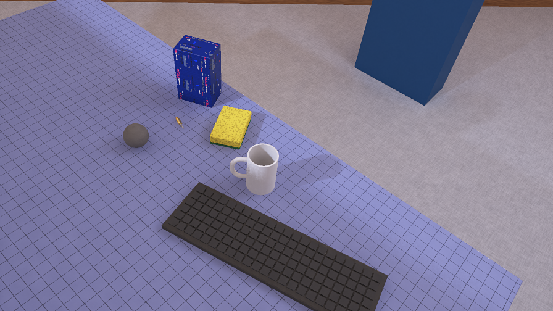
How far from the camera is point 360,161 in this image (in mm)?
2187

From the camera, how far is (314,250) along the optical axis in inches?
32.74

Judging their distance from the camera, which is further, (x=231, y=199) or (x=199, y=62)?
(x=199, y=62)

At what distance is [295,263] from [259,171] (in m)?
0.197

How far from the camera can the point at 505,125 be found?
2477 mm

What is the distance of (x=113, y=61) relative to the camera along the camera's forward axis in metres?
1.192

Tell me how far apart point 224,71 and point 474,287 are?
6.727 ft

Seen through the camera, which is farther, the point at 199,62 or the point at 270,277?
the point at 199,62

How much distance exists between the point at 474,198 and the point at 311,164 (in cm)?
142.5

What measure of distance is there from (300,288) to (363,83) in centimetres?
203.7

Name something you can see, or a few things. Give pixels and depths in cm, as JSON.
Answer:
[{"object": "keyboard", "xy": [274, 253], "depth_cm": 81.7}, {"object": "sponge", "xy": [231, 128], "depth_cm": 101.8}, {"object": "box", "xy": [198, 70], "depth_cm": 102.1}, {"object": "ball", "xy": [136, 136], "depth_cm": 94.7}]

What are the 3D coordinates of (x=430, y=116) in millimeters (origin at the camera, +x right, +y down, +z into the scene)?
(900, -229, 2475)

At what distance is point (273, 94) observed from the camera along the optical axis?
2486 millimetres

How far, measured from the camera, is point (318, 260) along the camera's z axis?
81.5cm

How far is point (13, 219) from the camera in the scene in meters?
0.836

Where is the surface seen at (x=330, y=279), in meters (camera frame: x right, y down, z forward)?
(0.101, 0.232, 0.795)

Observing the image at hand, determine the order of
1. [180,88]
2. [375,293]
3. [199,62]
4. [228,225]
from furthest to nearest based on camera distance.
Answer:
[180,88], [199,62], [228,225], [375,293]

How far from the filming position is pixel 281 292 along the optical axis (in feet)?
2.547
